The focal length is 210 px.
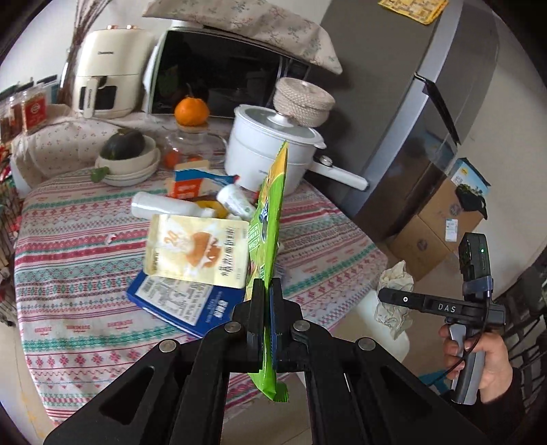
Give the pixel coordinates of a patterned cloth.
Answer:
(68, 274)

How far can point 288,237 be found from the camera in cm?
44.9

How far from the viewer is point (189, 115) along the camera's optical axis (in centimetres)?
38.6

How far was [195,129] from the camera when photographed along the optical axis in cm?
42.0

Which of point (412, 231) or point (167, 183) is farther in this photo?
point (412, 231)

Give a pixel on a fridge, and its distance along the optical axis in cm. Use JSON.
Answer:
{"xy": [427, 120], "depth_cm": 44.4}

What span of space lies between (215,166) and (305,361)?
554mm

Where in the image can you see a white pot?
(274, 151)

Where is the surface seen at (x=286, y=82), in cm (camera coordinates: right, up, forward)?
(4.8, 37.5, 43.3)

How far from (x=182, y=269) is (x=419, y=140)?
757 millimetres

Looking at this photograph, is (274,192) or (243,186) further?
(243,186)

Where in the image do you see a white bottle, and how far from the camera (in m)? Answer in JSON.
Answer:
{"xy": [161, 207], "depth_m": 0.319}

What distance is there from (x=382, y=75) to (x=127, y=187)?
785mm

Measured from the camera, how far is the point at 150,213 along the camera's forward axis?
31.9 centimetres

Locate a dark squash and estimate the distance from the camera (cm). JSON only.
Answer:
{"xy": [127, 154], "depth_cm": 35.8}

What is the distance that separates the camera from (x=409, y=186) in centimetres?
76.5

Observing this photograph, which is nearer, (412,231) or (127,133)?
(127,133)

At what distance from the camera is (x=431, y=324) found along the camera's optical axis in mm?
836

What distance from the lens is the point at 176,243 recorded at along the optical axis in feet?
0.885

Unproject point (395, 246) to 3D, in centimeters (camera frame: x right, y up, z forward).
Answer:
(80.7, -9.6, 115.2)

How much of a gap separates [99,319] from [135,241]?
15.0 cm

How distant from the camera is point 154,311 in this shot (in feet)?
0.751

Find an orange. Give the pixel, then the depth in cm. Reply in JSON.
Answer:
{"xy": [191, 111], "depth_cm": 38.2}
